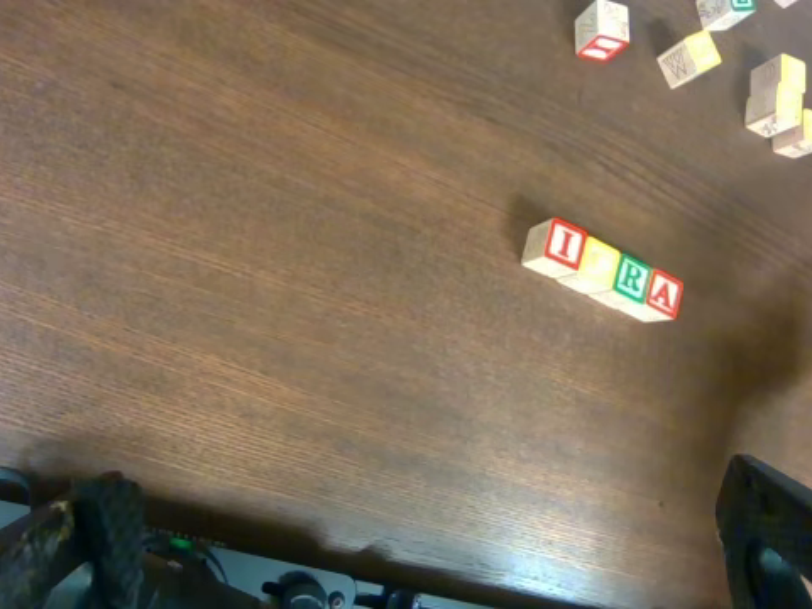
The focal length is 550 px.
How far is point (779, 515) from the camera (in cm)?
7.8
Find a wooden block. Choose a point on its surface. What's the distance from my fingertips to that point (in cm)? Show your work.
Where the fingertips would meet: at (409, 500), depth ≈ 9.5 cm
Wooden block: at (554, 239), depth ≈ 37.9 cm
Ahead = object depth - fingertip depth = 37.9 - 9.5 = 28.4 cm
Right of the fingertips ≈ 9.7 cm
Down from the fingertips ≈ -8.0 cm
Distance = sqrt(ahead^2 + right^2 + down^2) = sqrt(28.4^2 + 9.7^2 + (-8.0)^2) = 31.1 cm
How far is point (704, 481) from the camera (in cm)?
43.9
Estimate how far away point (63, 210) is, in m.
0.30
